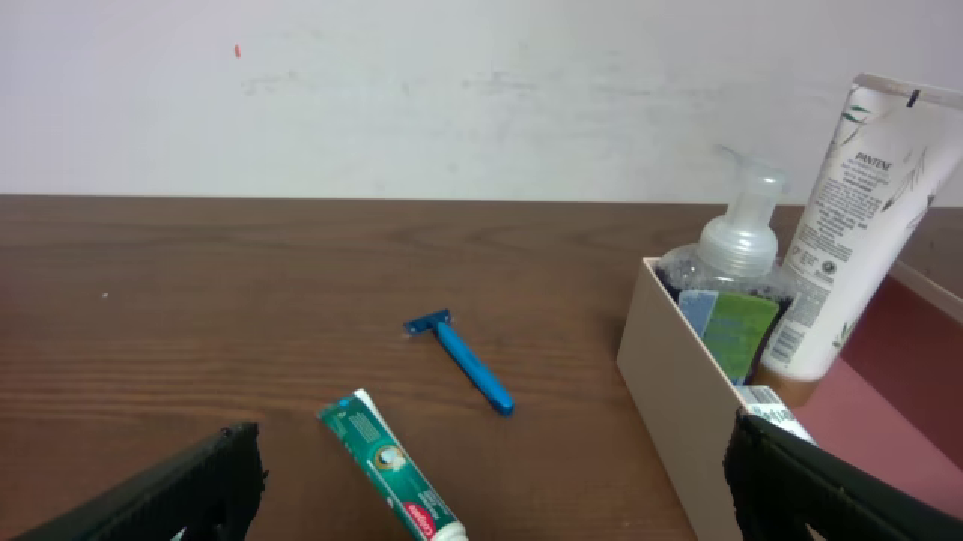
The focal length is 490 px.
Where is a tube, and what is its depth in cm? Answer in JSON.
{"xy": [894, 152], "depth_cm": 25.4}
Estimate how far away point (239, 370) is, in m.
0.346
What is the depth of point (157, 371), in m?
0.341
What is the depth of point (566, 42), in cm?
53.1
